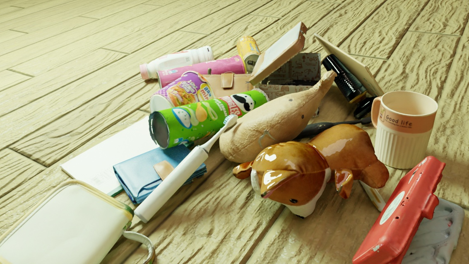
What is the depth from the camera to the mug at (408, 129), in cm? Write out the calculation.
Edges: (404, 90), (404, 169)
Physical span across the line of sight ≈ 13.3 cm
Span in the image = 169 − 90 = 79 px
Focal length ≈ 380 px
Distance = focal length × physical span / span in the image = 380 × 13.3 / 79 = 64.0 cm
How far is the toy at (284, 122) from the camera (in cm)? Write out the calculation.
Edges: (218, 143), (332, 84)
Physical span across the line of sight ≈ 21.1 cm
Span in the image = √((332 − 218)² + (143 − 84)²) = 128 px
Distance = focal length × physical span / span in the image = 380 × 21.1 / 128 = 62.6 cm
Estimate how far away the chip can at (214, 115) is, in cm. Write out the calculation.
Edges: (149, 128), (268, 100)
Physical span across the line of sight ≈ 23.0 cm
Span in the image = √((268 − 149)² + (128 − 100)²) = 122 px
Distance = focal length × physical span / span in the image = 380 × 23.0 / 122 = 71.6 cm
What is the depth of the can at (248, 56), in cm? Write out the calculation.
Edges: (238, 39), (252, 71)
Physical span across the line of sight ≈ 9.5 cm
Span in the image = √((252 − 238)² + (71 − 39)²) = 35 px
Distance = focal length × physical span / span in the image = 380 × 9.5 / 35 = 103.1 cm
